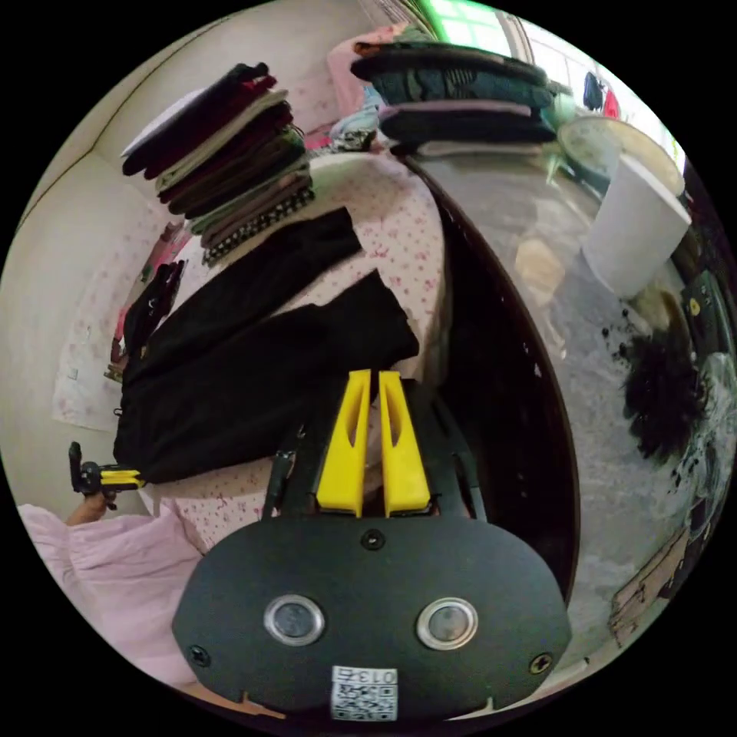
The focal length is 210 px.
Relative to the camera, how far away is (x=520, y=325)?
204 mm

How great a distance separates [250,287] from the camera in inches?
13.70

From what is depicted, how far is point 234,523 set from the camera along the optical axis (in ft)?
0.81

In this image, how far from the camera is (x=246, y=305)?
0.33 m

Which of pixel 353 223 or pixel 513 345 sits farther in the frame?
pixel 353 223

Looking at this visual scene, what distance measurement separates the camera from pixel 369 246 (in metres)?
0.31

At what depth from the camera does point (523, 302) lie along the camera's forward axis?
18.5cm

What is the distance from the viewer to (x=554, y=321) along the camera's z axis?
16.7 centimetres

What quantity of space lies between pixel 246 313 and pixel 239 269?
0.458 ft

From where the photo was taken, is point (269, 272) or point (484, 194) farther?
point (269, 272)

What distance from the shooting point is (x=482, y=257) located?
24.5 cm

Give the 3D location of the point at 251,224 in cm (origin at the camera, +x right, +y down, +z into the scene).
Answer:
(-31.1, -39.0, 43.1)

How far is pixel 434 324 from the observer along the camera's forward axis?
24.8cm

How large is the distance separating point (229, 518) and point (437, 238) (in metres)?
0.54

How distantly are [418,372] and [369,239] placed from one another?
0.782 feet

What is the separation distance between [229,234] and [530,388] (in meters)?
0.72

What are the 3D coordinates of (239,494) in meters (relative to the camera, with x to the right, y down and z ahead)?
(-0.197, 0.179, 0.258)

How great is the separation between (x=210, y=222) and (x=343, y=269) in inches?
17.43

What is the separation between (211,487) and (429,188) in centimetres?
68.2

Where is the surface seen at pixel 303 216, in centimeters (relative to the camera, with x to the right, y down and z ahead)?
(-15.5, -36.7, 40.7)
